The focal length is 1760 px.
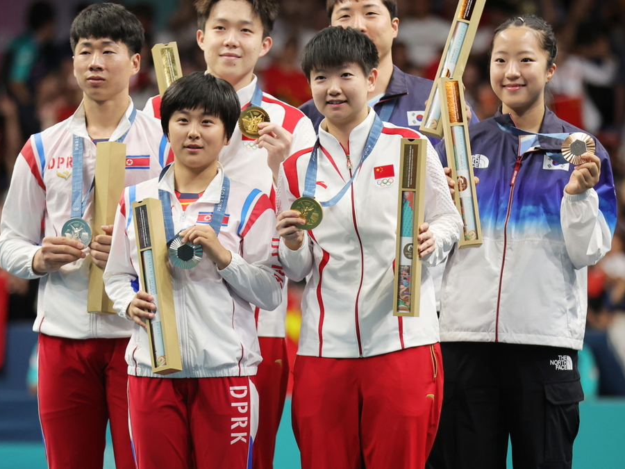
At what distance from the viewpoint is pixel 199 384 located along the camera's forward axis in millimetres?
6689

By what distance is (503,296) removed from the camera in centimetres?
749

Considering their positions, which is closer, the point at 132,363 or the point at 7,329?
the point at 132,363

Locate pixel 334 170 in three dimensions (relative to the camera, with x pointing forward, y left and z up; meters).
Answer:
(7.01, -0.09, 0.25)

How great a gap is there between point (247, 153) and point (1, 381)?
335 inches

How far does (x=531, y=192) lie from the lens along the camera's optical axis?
7567 mm

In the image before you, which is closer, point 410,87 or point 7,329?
point 410,87

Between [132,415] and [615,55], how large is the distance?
52.1 feet

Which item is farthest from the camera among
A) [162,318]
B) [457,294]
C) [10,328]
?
[10,328]

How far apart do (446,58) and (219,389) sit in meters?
2.19

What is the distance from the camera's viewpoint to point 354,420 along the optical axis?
6753mm

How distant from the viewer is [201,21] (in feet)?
28.0

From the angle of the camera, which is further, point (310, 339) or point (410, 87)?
point (410, 87)

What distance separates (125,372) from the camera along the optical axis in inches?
290

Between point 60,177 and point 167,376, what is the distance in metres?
1.30

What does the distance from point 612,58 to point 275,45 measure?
165 inches

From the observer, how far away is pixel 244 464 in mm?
6735

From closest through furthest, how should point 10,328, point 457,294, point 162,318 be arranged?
point 162,318 < point 457,294 < point 10,328

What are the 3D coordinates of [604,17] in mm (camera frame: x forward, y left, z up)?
(22282, -3700, 2754)

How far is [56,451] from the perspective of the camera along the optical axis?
734 centimetres

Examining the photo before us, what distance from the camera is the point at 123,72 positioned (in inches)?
305

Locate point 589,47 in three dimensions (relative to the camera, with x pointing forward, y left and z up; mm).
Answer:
(21221, -3340, 2254)

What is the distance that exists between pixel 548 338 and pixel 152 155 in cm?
189
